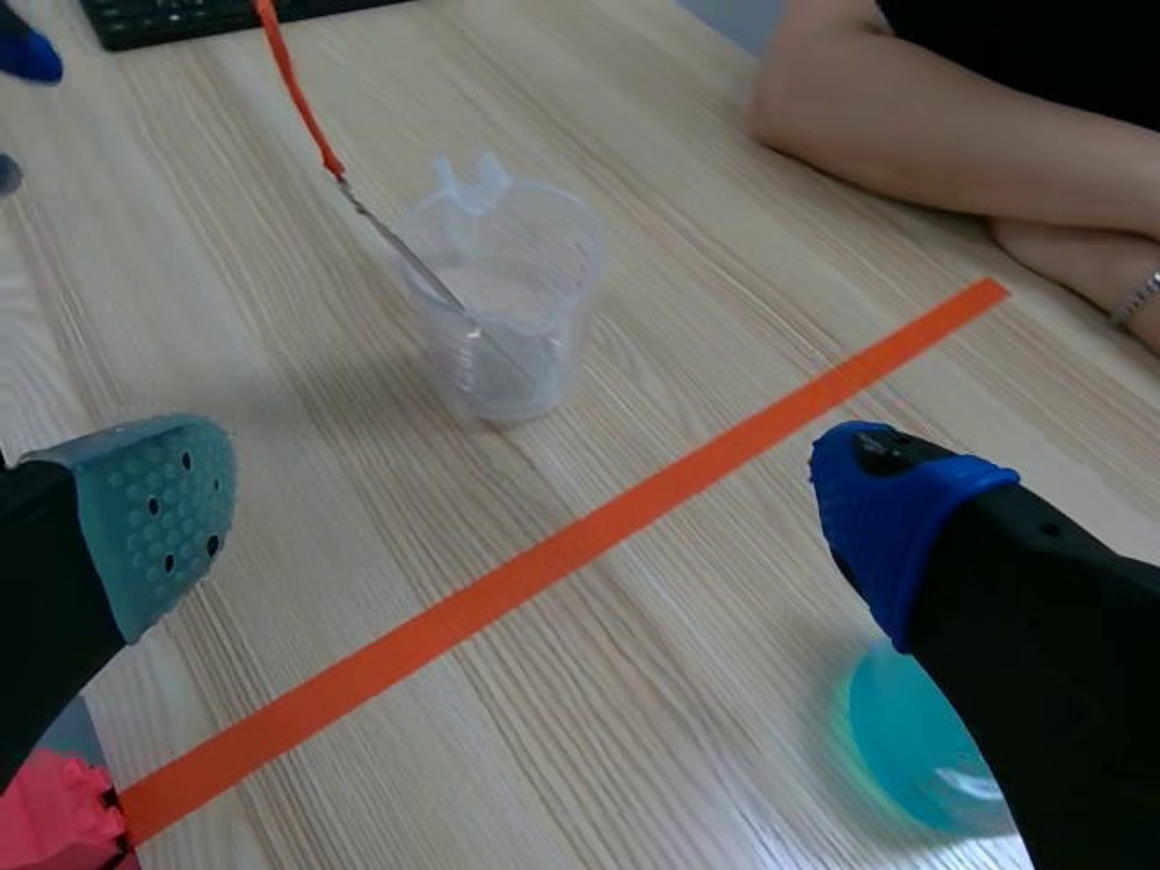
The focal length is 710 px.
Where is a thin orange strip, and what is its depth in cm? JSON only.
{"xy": [214, 765], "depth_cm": 25.9}
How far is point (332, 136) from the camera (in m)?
0.491
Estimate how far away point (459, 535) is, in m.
0.323
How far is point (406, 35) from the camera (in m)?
0.580
